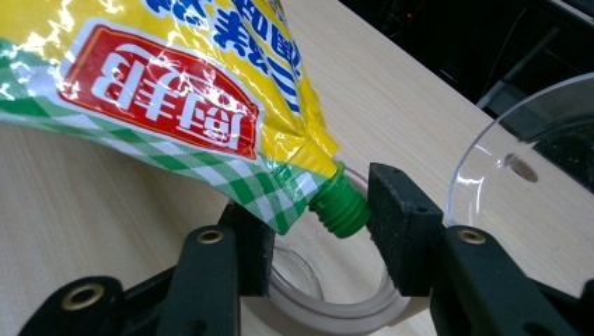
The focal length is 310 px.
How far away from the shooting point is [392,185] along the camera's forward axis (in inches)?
3.30

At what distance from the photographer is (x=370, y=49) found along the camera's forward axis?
0.49 metres

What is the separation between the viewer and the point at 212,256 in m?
0.06

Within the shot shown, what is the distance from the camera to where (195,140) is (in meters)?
0.06

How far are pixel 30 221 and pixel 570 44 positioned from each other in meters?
1.82

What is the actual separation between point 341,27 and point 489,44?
1543 millimetres

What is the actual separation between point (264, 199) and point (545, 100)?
11.1cm

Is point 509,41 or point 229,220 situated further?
point 509,41

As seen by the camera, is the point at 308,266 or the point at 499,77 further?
the point at 499,77

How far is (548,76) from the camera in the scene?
55.98 inches

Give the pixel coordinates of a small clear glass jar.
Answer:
[301,276]

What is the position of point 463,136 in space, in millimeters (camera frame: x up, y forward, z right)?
(42, 411, 226)

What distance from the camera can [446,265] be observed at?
67 millimetres

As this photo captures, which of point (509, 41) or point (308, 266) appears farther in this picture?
point (509, 41)

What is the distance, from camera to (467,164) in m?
0.13

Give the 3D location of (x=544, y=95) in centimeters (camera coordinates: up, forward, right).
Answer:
(2.6, 11.1, 9.1)

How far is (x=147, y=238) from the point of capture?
185mm

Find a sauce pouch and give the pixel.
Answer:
(174, 90)

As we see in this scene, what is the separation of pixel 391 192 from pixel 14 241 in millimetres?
195
